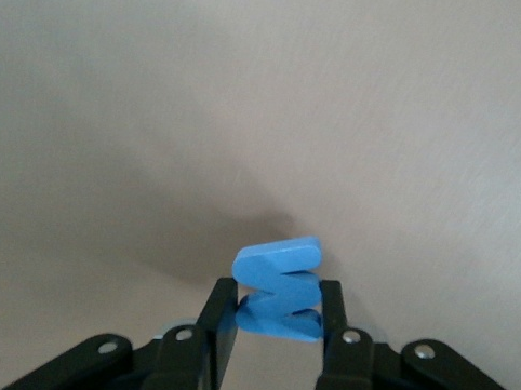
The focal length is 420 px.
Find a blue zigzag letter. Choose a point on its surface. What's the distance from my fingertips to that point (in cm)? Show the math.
Where the fingertips would meet: pixel (278, 316), depth ≈ 16.4 cm
Blue zigzag letter: pixel (274, 267), depth ≈ 14.3 cm
Ahead = object depth - fingertip depth = 14.3 - 16.4 = -2.1 cm
Right of the fingertips ≈ 0.0 cm
Down from the fingertips ≈ -2.5 cm
Distance = √(ahead² + right² + down²) = √((-2.1)² + 0.0² + (-2.5)²) = 3.3 cm
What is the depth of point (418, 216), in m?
0.176
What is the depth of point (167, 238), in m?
0.177
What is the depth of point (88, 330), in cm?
18.1
